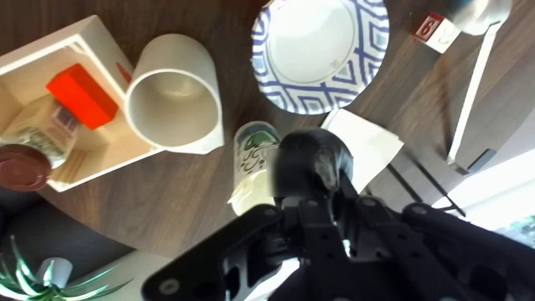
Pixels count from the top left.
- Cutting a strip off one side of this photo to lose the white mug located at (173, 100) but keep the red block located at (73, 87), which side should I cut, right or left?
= right
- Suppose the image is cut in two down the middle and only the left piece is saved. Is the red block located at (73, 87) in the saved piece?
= yes
